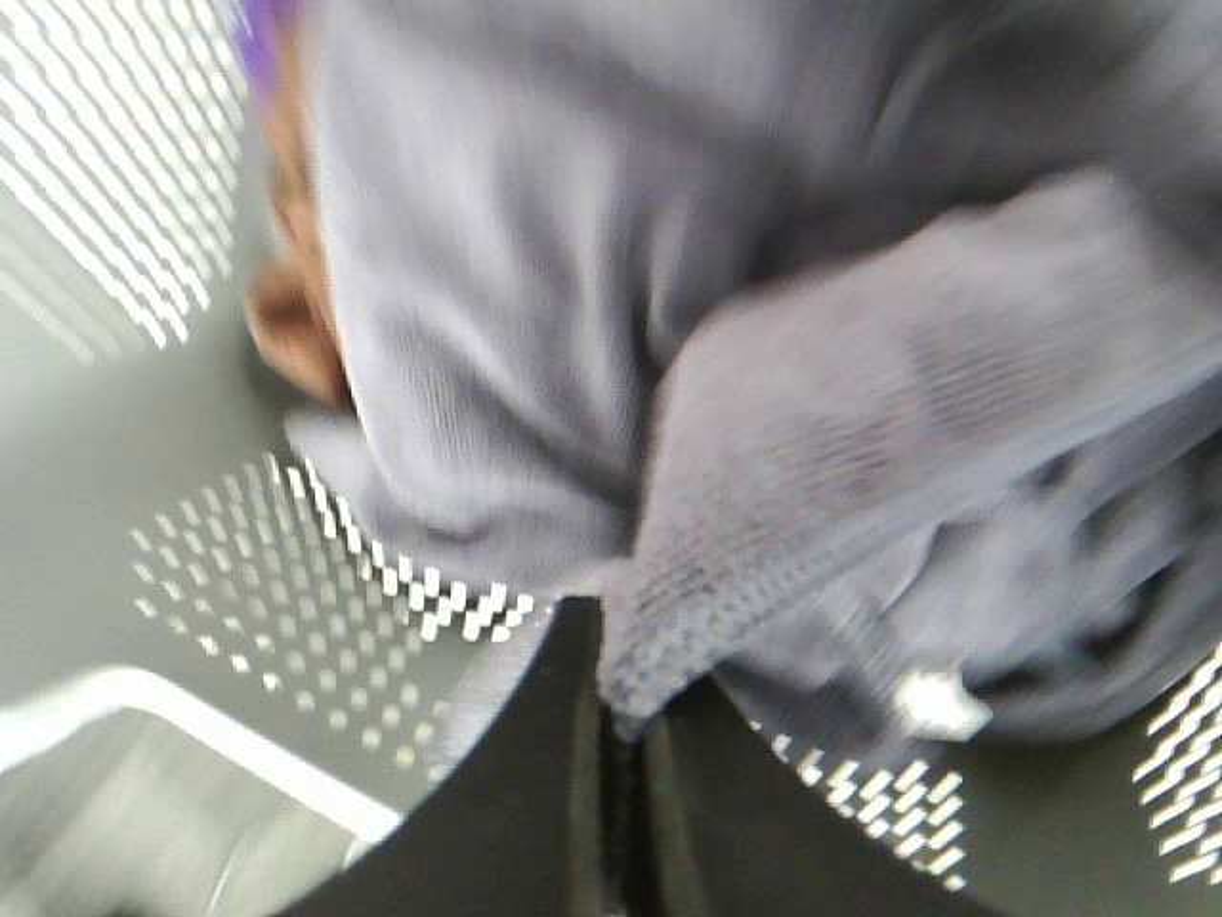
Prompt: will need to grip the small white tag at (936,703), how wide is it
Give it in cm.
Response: I'd put it at 3.0 centimetres.

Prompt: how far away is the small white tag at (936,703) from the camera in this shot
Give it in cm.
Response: 29.3 centimetres, roughly.

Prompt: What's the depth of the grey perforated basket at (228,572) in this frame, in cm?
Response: Approximately 29.0 centimetres.

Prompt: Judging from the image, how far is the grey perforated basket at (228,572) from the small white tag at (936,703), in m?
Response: Roughly 0.222 metres.

